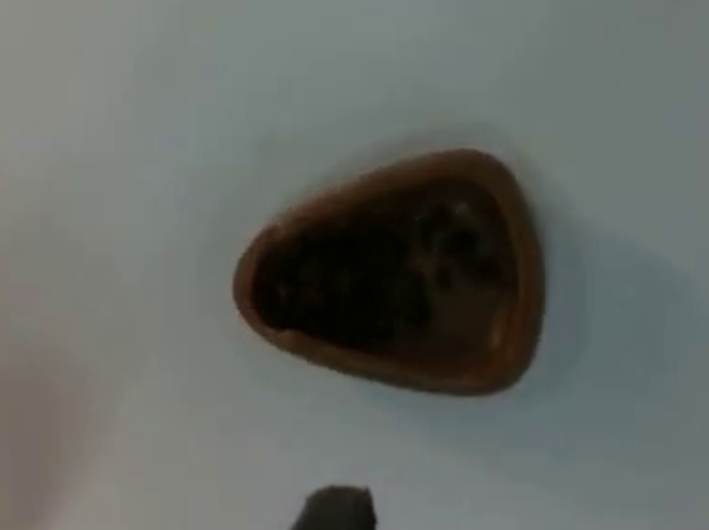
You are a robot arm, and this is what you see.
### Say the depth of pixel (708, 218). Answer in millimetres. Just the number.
359

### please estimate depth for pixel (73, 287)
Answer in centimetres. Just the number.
37.6

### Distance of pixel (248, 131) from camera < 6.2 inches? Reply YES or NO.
NO

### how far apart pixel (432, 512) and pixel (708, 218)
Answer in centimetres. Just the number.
12.9

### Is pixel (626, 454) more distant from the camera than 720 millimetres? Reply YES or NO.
NO

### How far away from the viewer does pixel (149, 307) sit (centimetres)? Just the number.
37.2

